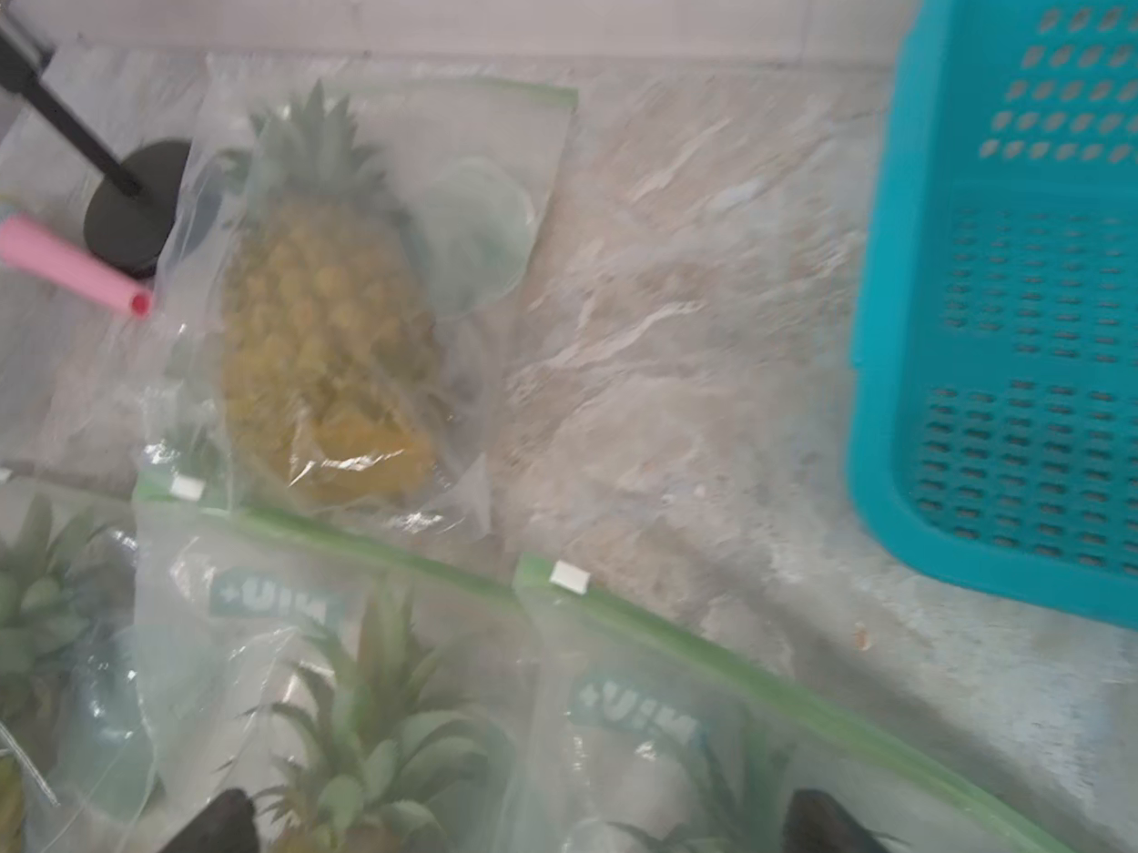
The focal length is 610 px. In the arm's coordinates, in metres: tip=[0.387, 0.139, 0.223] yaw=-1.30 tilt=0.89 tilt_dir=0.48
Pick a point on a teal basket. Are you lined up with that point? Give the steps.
Teal basket: at (1137, 323)
Going straight down, the gripper lands at: (634, 772)
Offset right in the image ~ 0.247 m
Offset up in the image ~ 0.182 m
Image right, in the arm's axes = (cos(yaw), sin(yaw)) = (cos(-1.30), sin(-1.30)) = (0.267, -0.964)
Image up, in the arm's axes = (-sin(yaw), cos(yaw)) = (0.964, 0.267)
Move = offset right * image right + offset up * image up = 0.247 * (0.267, -0.964) + 0.182 * (0.964, 0.267) = (0.241, -0.190) m
Goal = tip + move = (0.387, 0.139) + (0.241, -0.190) = (0.628, -0.051) m
Length of the move = sqrt(0.241**2 + (-0.190)**2) = 0.307 m
Lined up (within 0.02 m)? 0.307 >= 0.02, so no
